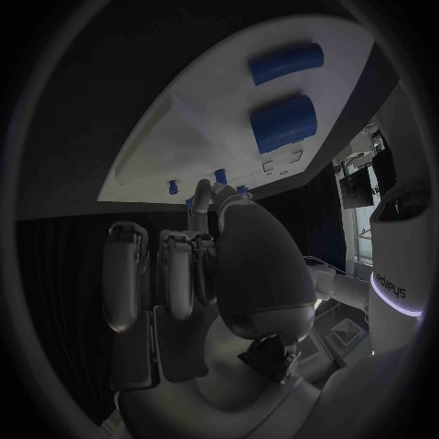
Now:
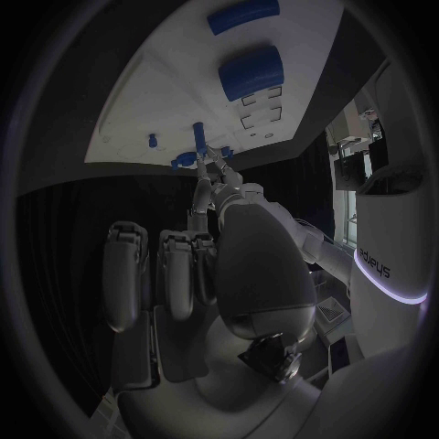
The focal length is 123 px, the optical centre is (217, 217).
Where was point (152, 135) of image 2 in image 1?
[172, 182]
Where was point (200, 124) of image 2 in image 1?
[223, 171]
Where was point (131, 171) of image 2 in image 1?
[144, 209]
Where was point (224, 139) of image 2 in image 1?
[241, 179]
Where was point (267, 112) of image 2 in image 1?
[288, 155]
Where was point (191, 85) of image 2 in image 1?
[218, 132]
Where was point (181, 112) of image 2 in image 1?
[206, 160]
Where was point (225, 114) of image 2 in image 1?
[246, 158]
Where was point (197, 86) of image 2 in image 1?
[223, 133]
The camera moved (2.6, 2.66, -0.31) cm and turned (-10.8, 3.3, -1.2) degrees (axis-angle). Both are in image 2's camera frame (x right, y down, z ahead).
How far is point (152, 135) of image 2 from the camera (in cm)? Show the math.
Same point in image 1: (172, 182)
Lens distortion: too large to triangulate
Depth ≈ 15.6 cm
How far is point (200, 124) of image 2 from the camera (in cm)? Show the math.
Same point in image 1: (223, 171)
Lens distortion: too large to triangulate
Depth ≈ 16.9 cm
